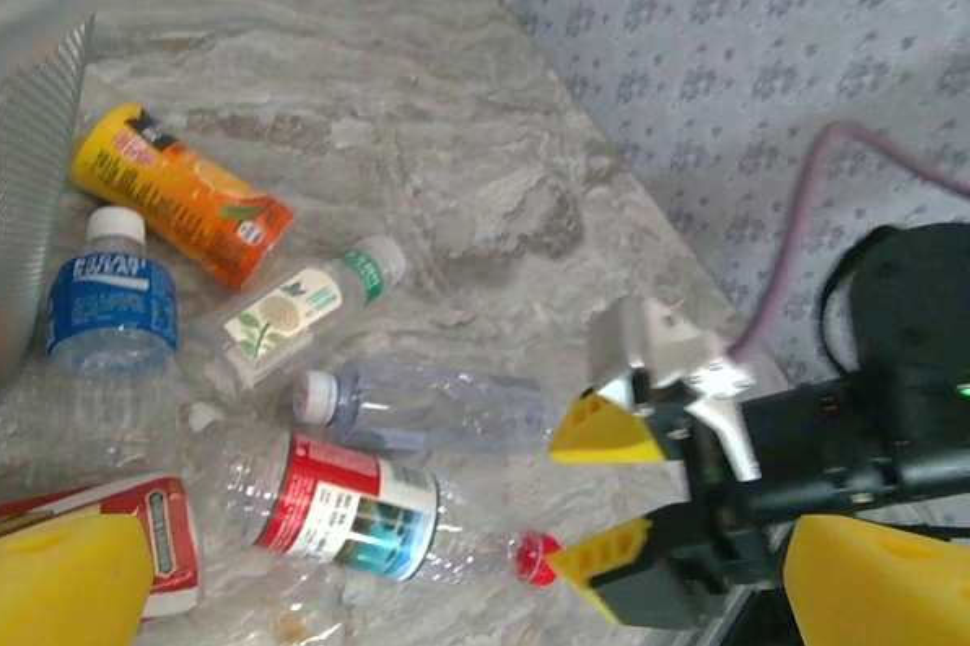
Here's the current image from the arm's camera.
From the gripper's fingertips, is the orange label at most 0.7 m away in a straight line? Return a boolean.
True
Imagine someone sliding the bottle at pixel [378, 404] over to the orange label. Right or left, in the image?
Left.
In the image, should the orange label move up or down to reach the bottle?
Down.
